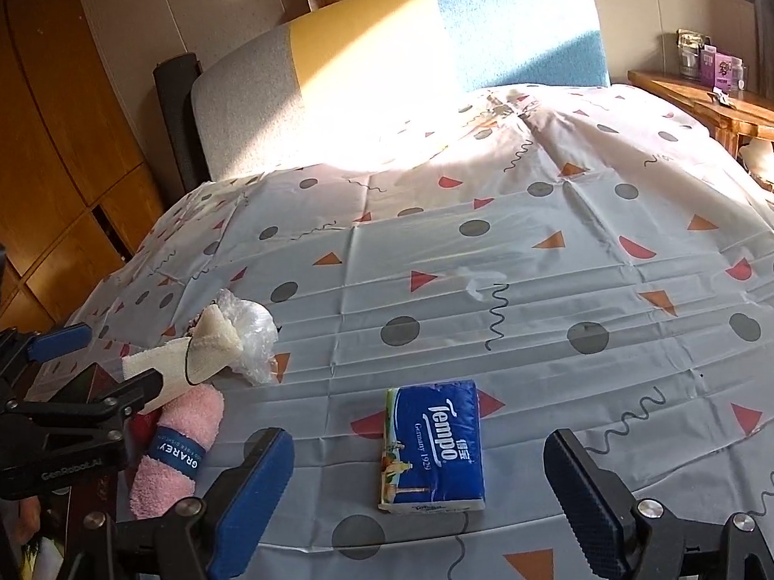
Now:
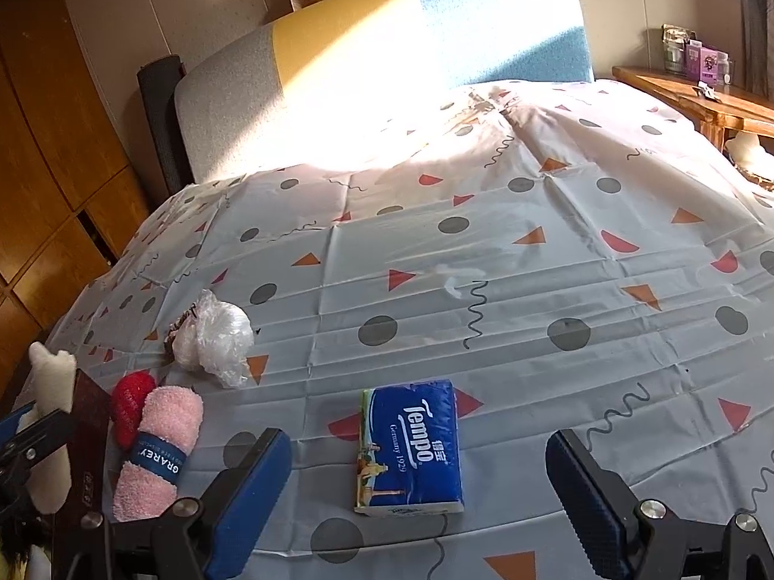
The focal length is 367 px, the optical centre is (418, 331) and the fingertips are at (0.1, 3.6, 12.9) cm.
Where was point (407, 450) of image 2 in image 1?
[431, 448]
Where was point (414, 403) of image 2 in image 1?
[438, 402]
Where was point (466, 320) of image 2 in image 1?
[488, 322]
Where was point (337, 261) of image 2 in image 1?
[358, 261]
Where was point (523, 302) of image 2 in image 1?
[543, 306]
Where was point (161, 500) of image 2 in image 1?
[180, 495]
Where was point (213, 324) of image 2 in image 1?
[237, 322]
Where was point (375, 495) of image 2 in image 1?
[400, 492]
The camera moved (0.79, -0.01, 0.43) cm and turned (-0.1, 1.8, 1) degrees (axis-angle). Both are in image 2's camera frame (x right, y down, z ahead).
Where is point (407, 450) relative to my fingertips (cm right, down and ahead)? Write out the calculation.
Same point in image 1: (431, 448)
Lens distortion: too large to triangulate
Depth ≈ 18.2 cm
Right of the camera ≈ -0.6 cm
Down from the camera ≈ 6.1 cm
Offset = (right, down, depth) − fingertips = (-0.6, 6.1, 18.2) − (0.1, 3.6, 12.9) = (-0.7, 2.5, 5.3) cm
Between the fingers? no
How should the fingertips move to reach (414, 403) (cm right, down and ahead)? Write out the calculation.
Same point in image 1: (438, 402)
Lens distortion: small
Corrected for the turn = (438, 402) rotated by (0.1, -1.8, -1) degrees = (428, 401)
Parallax in x = 428 − 414 = 14 px
Pixels from centre = 428 − 418 = 10 px
Depth = (focal length × move right − pixels from centre × move ahead) / parallax = (367 × 0.79 − 10 × 0.43) / 14 = (289.93 − 4.3) / 14 = 285.63 / 14 = 20.4 cm
Right of the camera = (x − centre x) × depth / focal length = (414 − 418) × 20.4 / 367 = -0.2 cm
Down from the camera = (y − centre y) × depth / focal length = (403 − 331) × 20.4 / 367 = 4.0 cm
Offset = (right, down, depth) − fingertips = (-0.2, 4.0, 20.4) − (0.1, 3.6, 12.9) = (-0.3, 0.4, 7.5) cm
Between the fingers? no
